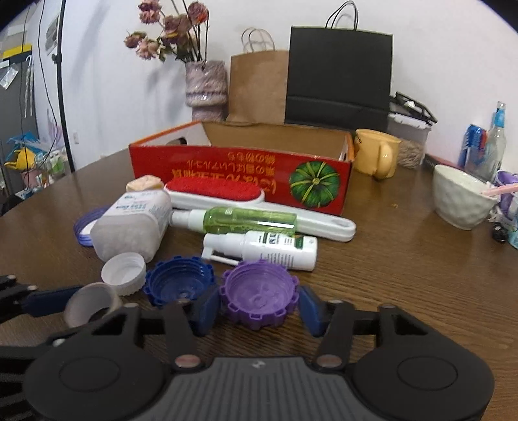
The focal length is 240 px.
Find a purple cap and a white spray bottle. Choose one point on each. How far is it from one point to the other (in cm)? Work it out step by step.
Purple cap: pixel (258, 299), depth ≈ 14.8 cm
White spray bottle: pixel (262, 249), depth ≈ 19.0 cm
Difference in the image plane ≈ 2.9 cm
Depth difference = 19.0 − 14.8 = 4.2 cm
Straight-line distance = √(difference in the image plane² + depth difference²) = √(2.9² + 4.2²) = 5.1 cm
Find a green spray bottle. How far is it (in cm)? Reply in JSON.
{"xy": [239, 220], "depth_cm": 21.8}
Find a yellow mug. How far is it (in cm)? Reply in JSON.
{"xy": [377, 157], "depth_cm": 38.7}
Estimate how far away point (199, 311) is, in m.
0.101
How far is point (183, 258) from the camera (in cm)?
18.2
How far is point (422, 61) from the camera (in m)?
0.393
